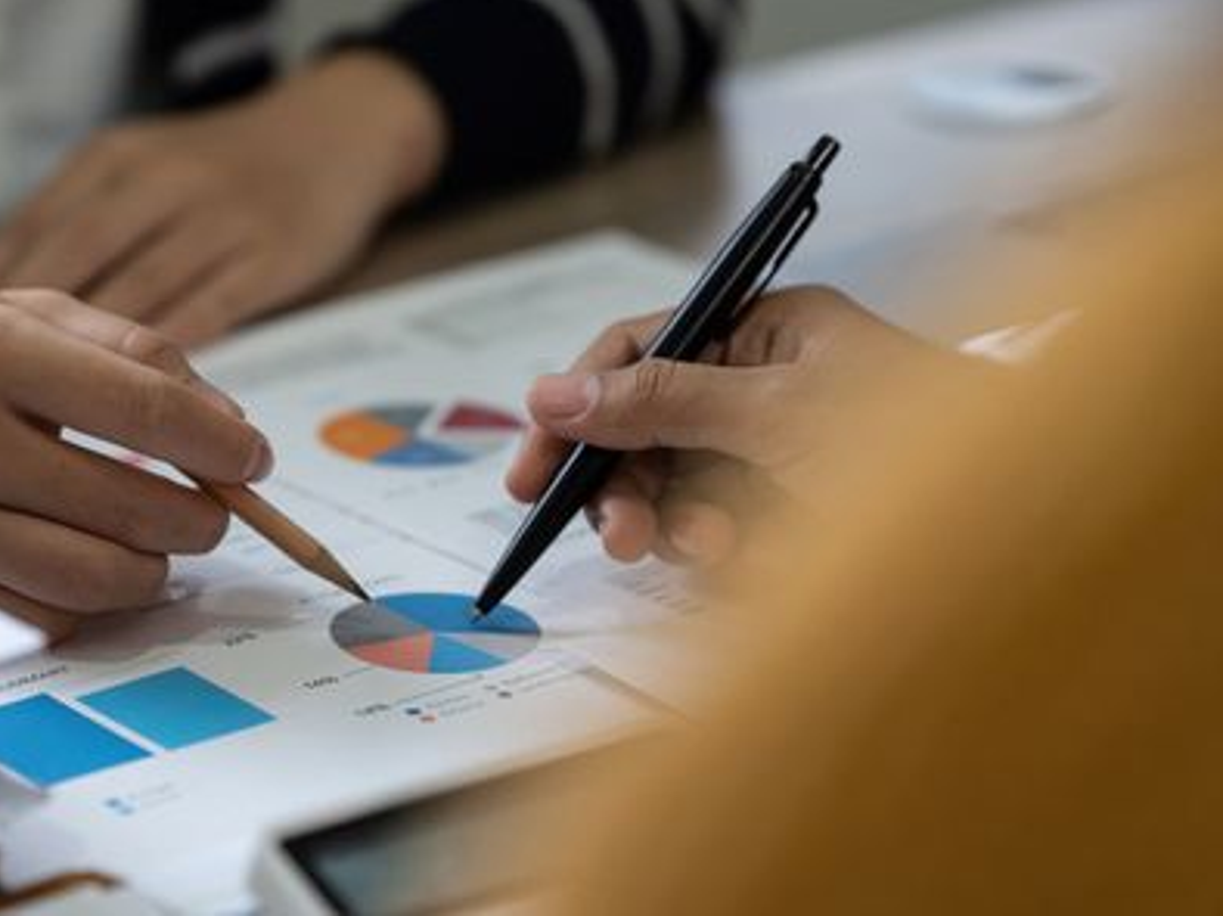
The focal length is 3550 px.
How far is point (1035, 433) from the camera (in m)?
0.502
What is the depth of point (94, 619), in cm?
79.6
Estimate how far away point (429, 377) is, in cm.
95.5
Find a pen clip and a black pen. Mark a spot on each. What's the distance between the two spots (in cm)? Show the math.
Pen clip: pixel (780, 253), depth ≈ 81.4 cm
Black pen: pixel (675, 346), depth ≈ 80.4 cm
Offset in the image plane ≈ 3.3 cm
Depth offset = 81.4 − 80.4 = 1.0 cm
Straight-line distance = √(offset in the image plane² + depth offset²) = √(3.3² + 1.0²) = 3.4 cm
